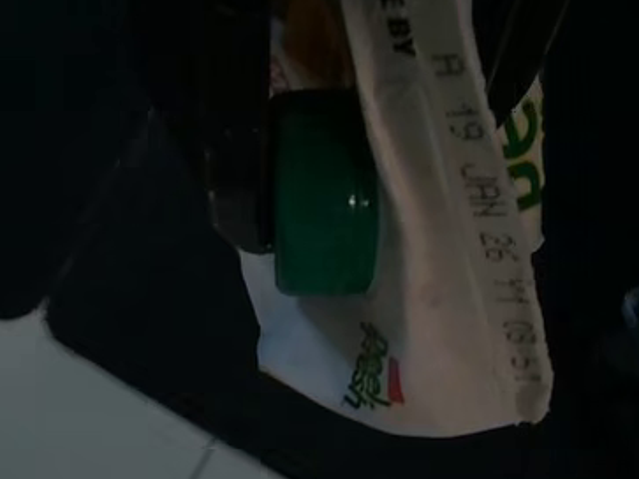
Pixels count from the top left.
Would you mind estimating how wide the green cap is?
=> 12 mm
Longest side of the green cap — how long?
=> 24 mm
So how far is the green cap from the carton?
=> 11 mm
depth from camera for the carton
=> 75 mm
